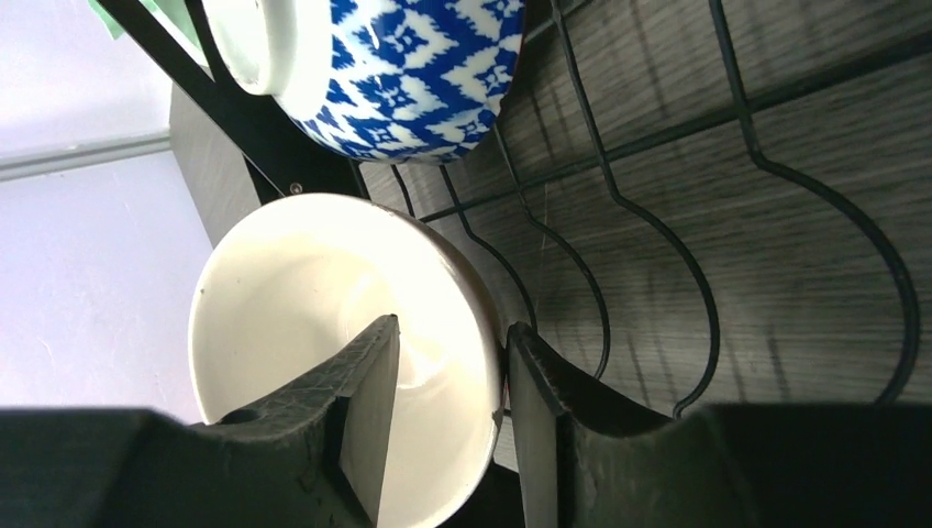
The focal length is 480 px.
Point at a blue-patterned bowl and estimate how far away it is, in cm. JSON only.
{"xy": [386, 72], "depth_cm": 12.3}
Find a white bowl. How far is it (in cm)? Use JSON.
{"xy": [324, 263], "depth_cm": 17.5}
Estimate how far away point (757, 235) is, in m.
0.12
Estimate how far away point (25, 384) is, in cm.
79.0
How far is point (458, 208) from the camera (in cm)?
20.6
